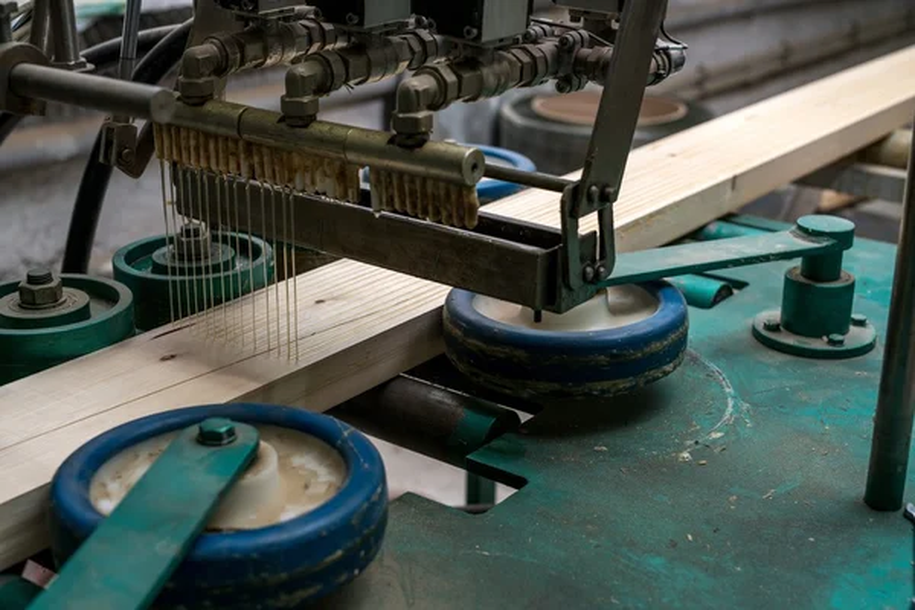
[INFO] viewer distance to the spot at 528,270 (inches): 52.5
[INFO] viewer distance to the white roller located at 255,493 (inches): 47.5
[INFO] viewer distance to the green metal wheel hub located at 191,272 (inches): 61.4
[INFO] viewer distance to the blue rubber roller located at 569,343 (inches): 55.6
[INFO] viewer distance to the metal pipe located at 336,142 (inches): 51.8
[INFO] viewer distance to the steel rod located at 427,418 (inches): 57.6
